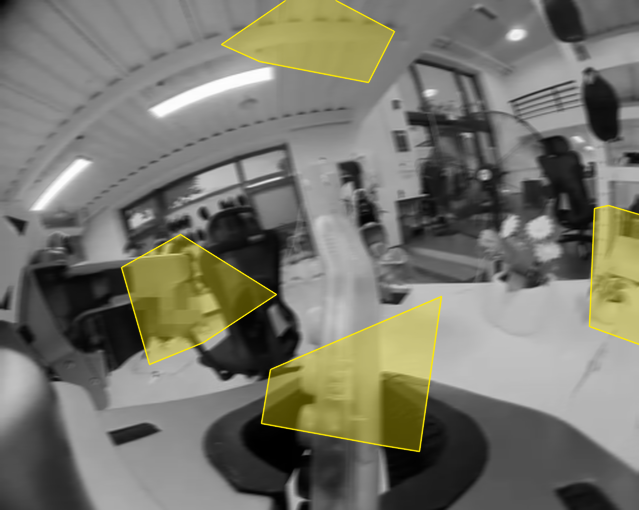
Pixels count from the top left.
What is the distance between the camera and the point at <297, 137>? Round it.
I'd estimate 3.1 m.

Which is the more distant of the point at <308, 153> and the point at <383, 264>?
The point at <308, 153>, it's more distant.

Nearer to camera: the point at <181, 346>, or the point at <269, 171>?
Going with the point at <181, 346>.

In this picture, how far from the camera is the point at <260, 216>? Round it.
Somewhere near 3.4 m.

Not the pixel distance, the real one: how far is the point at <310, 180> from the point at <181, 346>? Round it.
About 2.9 m apart.

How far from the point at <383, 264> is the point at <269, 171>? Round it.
Around 3.6 m.

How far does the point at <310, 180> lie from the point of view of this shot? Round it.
I'd say 2.9 m.

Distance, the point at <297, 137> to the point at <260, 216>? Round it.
They're about 1.5 m apart.

